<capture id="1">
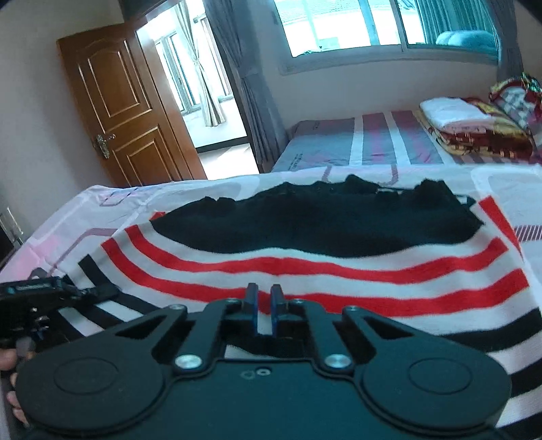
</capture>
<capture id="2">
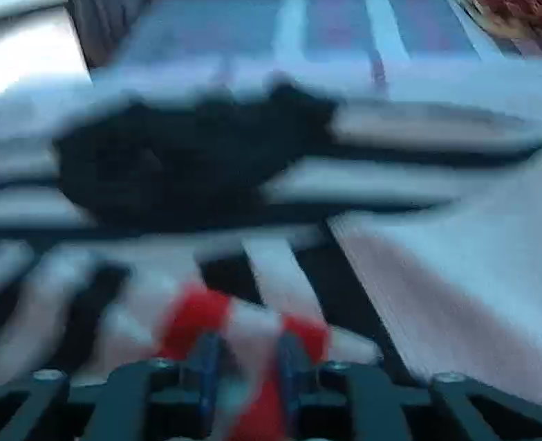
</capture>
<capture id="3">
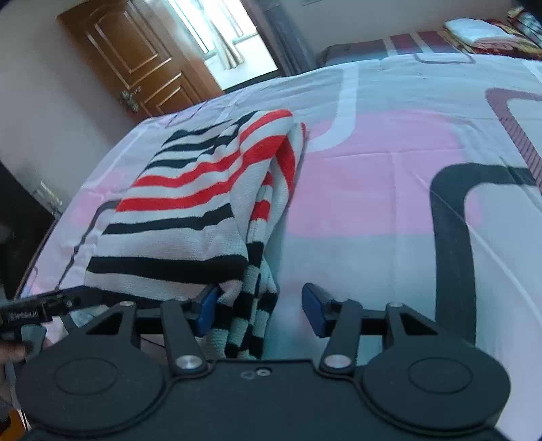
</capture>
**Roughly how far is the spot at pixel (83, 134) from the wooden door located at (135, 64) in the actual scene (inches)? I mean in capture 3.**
26.4

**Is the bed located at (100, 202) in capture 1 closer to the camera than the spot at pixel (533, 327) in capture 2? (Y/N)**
N

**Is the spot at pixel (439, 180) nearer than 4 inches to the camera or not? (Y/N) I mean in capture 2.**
N

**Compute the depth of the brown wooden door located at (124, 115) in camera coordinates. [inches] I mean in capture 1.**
60.1

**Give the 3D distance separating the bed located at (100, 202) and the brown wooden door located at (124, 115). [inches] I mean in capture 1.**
53.8

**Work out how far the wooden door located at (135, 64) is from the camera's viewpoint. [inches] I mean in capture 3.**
56.2

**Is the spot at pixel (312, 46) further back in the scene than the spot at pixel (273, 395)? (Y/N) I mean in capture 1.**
Y

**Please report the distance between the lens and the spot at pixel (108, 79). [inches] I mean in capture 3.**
51.2

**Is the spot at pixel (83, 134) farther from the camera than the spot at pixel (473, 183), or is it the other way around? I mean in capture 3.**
spot at pixel (83, 134)

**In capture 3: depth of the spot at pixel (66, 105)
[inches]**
45.6

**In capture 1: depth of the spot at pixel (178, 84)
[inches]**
120.5

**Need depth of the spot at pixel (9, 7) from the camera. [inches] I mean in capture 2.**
105.0

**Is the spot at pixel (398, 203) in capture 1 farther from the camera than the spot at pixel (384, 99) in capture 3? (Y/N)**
N

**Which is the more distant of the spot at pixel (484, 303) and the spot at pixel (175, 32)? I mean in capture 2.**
spot at pixel (175, 32)

